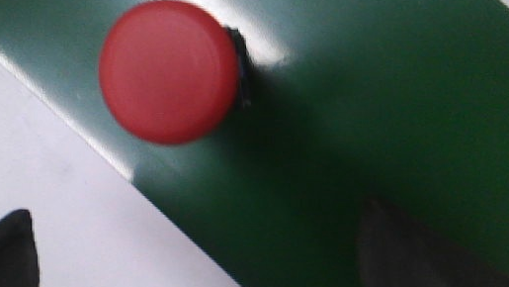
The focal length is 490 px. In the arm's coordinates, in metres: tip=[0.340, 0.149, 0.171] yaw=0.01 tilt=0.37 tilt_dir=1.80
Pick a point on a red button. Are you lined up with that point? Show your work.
Red button: pixel (168, 60)
Going straight down, the gripper lands at: (220, 185)
Error right in the picture ≈ -0.006 m
Error up in the picture ≈ 0.042 m
Picture right, in the arm's axes = (cos(yaw), sin(yaw)) = (cos(0.01), sin(0.01)) = (1.000, 0.010)
Picture up, in the arm's axes = (-sin(yaw), cos(yaw)) = (-0.010, 1.000)
Move = error right * picture right + error up * picture up = -0.006 * (1.000, 0.010) + 0.042 * (-0.010, 1.000) = (-0.006, 0.042) m
Goal = tip + move = (0.340, 0.149) + (-0.006, 0.042) = (0.334, 0.191) m
Length of the move = sqrt((-0.006)^2 + 0.042^2) = 0.042 m
Lined up (within 0.02 m)? 0.042 >= 0.02, so no
